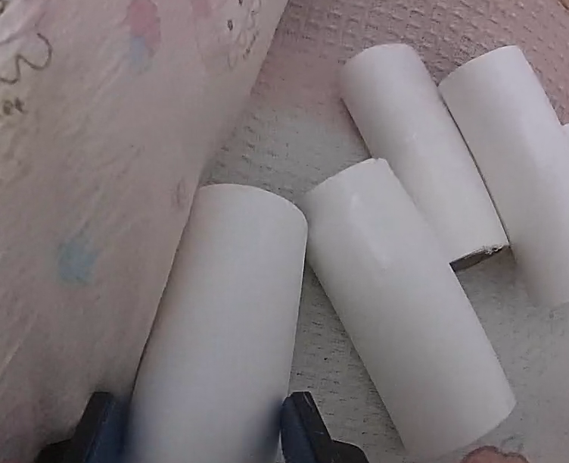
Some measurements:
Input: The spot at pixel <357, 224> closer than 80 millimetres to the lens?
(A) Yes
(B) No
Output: B
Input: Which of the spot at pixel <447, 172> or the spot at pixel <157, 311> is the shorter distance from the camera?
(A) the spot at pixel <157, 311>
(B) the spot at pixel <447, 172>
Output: A
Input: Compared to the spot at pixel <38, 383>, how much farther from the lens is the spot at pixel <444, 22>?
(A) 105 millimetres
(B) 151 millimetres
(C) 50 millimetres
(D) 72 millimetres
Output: B
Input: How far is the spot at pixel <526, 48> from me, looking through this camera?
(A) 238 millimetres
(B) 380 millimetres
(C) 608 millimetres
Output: A
